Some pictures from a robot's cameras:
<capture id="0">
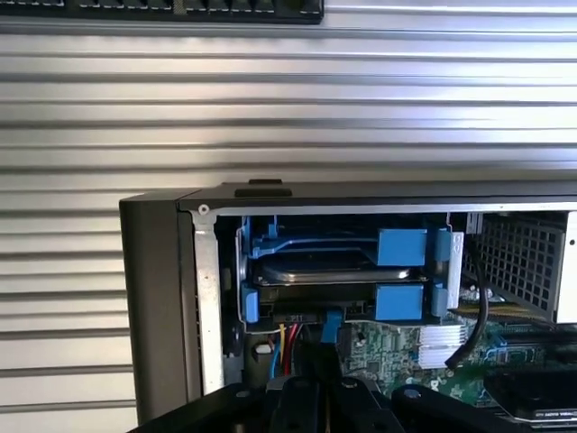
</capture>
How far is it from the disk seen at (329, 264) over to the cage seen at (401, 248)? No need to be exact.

42mm

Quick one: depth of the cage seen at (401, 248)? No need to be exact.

193mm

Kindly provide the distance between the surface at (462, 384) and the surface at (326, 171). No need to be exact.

261mm

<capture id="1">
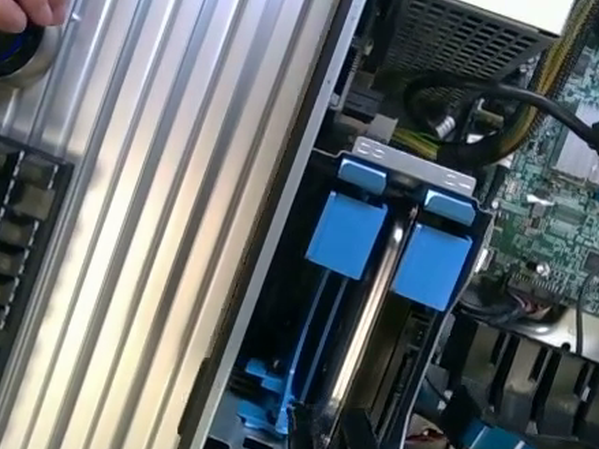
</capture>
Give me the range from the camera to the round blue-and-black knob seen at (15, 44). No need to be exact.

326mm

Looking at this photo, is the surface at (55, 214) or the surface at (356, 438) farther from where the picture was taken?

The surface at (55, 214)

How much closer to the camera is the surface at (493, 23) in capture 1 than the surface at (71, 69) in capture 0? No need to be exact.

135mm

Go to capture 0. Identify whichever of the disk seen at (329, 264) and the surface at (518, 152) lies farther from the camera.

The surface at (518, 152)

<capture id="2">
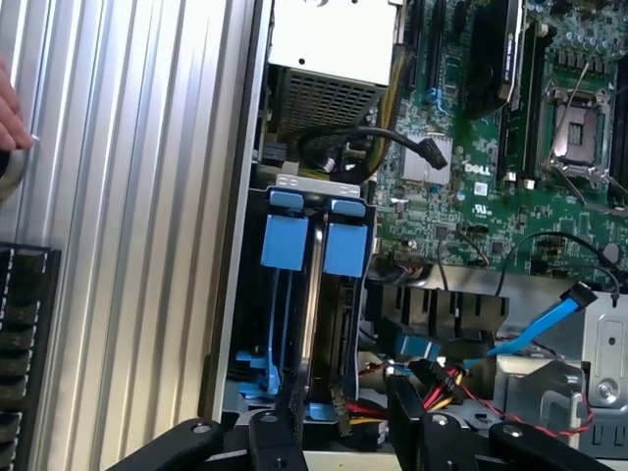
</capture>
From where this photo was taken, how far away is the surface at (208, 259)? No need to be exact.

346mm

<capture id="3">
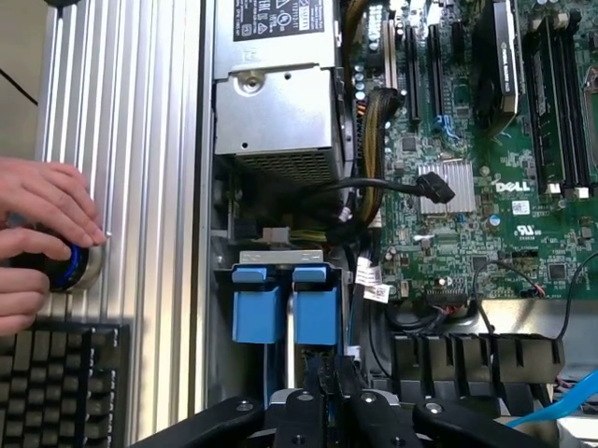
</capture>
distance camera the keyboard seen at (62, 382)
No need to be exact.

336mm

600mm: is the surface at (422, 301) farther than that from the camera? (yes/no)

No

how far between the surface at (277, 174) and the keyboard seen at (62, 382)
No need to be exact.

291mm

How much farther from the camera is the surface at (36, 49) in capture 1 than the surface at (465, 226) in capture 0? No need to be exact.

122mm

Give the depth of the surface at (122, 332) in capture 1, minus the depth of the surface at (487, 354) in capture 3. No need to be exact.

132mm

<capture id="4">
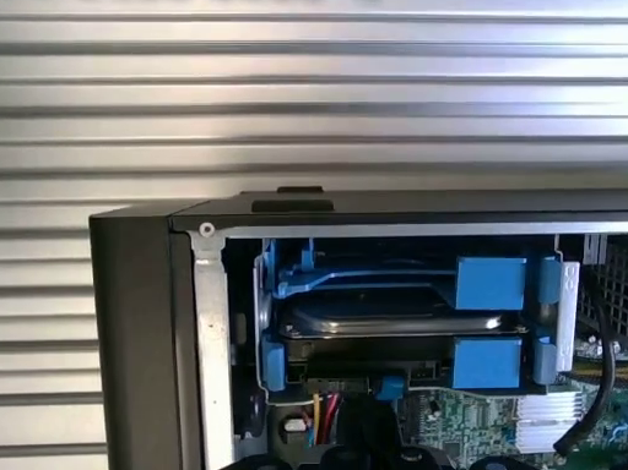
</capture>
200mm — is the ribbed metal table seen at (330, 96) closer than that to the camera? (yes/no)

No

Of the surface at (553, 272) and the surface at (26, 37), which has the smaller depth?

The surface at (553, 272)

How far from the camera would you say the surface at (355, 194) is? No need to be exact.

328mm

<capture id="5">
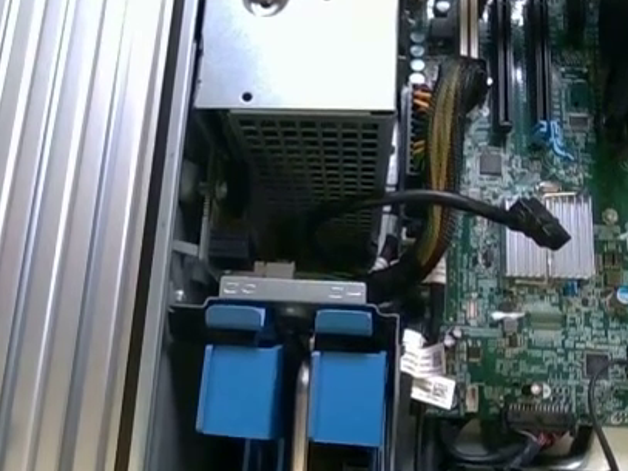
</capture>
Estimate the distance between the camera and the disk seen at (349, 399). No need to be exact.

172mm

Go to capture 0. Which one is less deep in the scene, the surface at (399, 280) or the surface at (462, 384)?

The surface at (399, 280)

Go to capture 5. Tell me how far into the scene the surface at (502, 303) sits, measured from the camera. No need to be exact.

314mm

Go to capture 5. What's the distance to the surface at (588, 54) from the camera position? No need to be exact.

358mm

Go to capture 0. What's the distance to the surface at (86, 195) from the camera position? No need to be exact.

336mm

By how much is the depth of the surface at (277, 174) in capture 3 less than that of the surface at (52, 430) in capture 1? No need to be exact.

135mm

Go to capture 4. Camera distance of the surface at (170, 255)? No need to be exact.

165mm

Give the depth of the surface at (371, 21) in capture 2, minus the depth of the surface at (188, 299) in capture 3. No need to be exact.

-170mm

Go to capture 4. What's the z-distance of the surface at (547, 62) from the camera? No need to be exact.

327mm

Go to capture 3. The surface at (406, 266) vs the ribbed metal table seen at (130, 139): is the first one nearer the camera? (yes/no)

Yes

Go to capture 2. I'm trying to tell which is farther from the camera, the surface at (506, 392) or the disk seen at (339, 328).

The surface at (506, 392)

